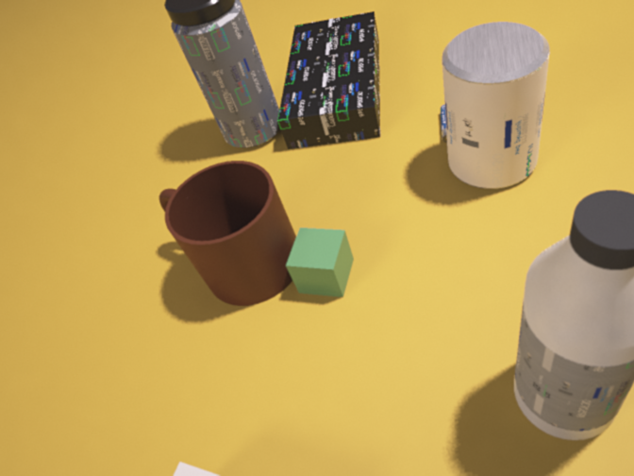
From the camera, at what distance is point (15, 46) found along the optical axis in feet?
2.750

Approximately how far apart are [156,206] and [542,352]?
387mm

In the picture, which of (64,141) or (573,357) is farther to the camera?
(64,141)

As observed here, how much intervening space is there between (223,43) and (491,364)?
332mm

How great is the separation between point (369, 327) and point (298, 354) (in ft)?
0.177

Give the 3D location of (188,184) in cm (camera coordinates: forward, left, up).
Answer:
(40.3, 9.8, 4.0)

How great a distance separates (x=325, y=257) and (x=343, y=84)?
208 mm

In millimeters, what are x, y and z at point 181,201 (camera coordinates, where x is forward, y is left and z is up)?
(403, 102, 28)

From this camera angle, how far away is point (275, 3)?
2.405 ft

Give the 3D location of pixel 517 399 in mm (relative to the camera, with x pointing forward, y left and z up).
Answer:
(314, -122, -99)

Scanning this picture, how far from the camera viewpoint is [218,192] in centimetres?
42.4

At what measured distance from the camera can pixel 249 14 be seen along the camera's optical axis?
2.392ft

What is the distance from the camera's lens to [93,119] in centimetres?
64.5

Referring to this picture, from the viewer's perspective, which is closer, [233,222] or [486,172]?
[486,172]

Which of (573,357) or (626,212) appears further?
(573,357)

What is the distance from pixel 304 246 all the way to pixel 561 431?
0.205 meters

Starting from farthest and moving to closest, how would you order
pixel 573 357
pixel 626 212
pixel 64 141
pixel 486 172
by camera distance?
pixel 64 141, pixel 486 172, pixel 573 357, pixel 626 212

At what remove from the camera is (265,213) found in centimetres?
36.2

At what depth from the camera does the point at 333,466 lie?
319 millimetres

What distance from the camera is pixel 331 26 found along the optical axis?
0.582 m

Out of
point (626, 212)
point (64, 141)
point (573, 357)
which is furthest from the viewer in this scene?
point (64, 141)

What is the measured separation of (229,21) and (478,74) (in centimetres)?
21.5

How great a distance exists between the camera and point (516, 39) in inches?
14.40
